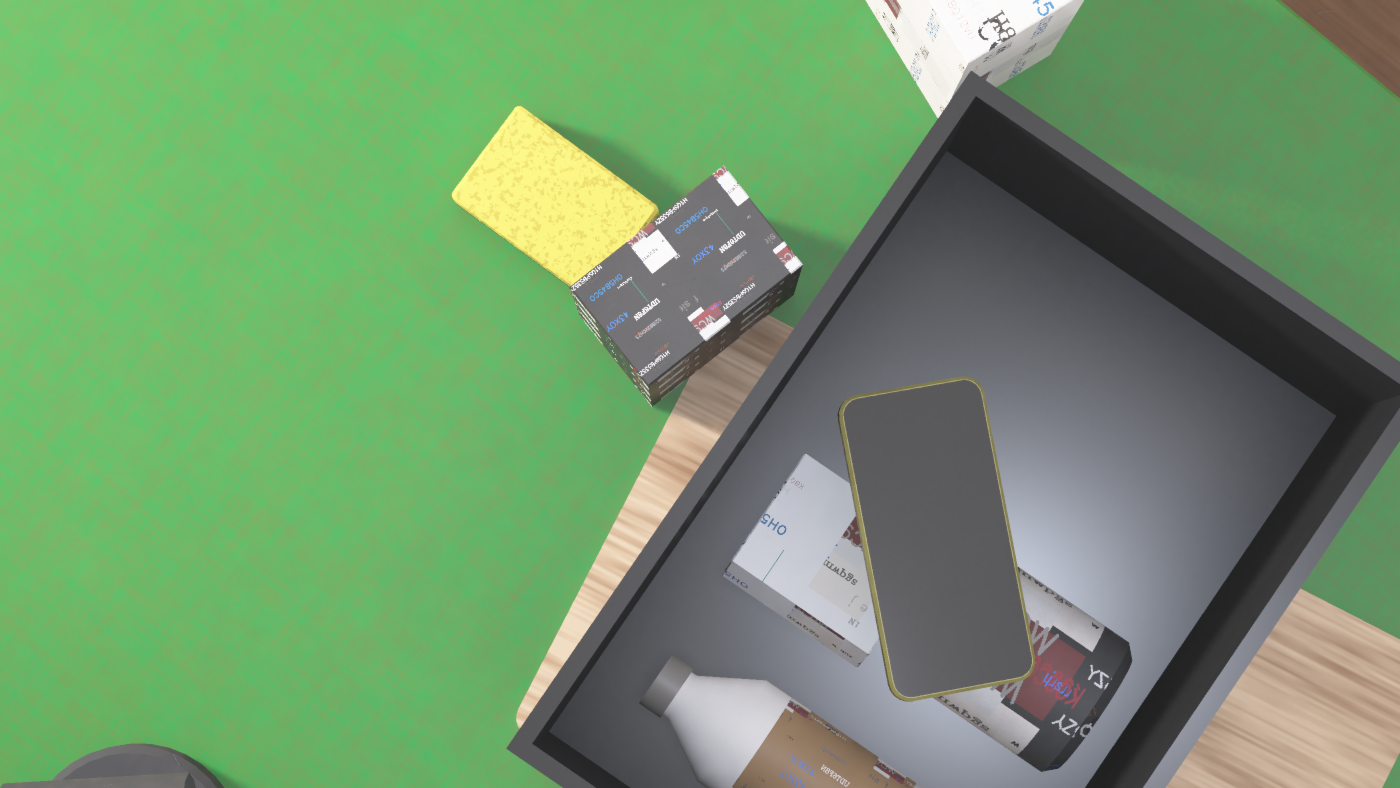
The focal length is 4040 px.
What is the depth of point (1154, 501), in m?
2.081
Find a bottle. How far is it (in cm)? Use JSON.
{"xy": [759, 736], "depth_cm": 201.3}
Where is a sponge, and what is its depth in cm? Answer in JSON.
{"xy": [551, 198], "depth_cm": 206.4}
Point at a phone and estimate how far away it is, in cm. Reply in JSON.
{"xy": [936, 538], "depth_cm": 199.1}
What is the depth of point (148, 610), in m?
2.080
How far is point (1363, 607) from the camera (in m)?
2.081
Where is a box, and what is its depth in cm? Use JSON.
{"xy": [687, 286], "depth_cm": 191.4}
